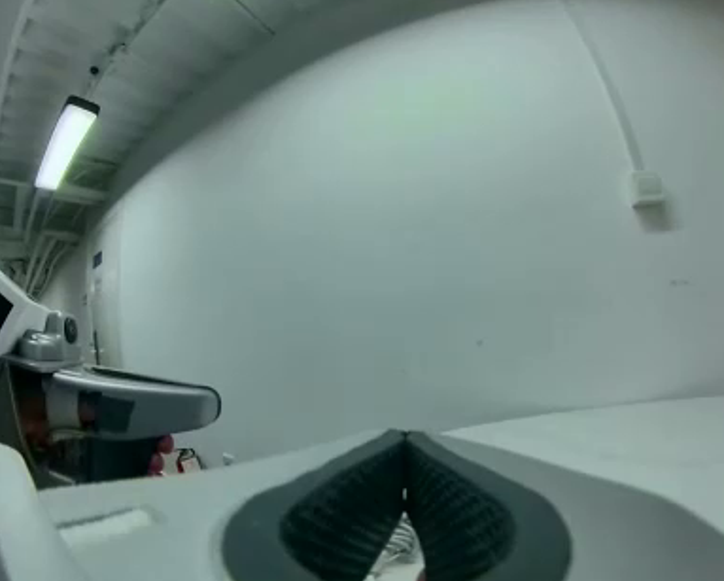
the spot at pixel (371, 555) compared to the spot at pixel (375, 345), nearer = spot at pixel (371, 555)
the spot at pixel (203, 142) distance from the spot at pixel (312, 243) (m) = 1.084
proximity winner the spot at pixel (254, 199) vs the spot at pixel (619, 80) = spot at pixel (619, 80)
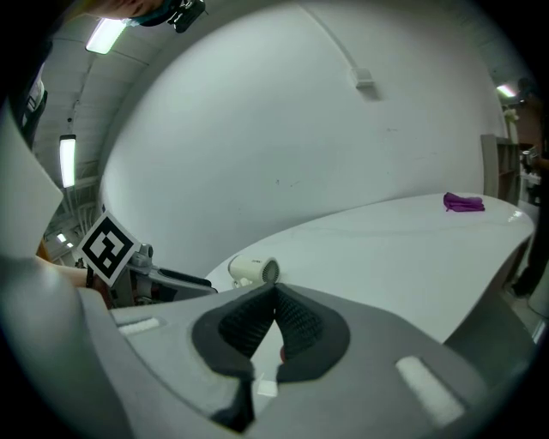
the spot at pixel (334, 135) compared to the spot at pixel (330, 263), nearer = spot at pixel (330, 263)
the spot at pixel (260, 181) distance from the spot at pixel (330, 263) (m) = 0.489
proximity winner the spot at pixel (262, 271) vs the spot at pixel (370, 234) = spot at pixel (262, 271)
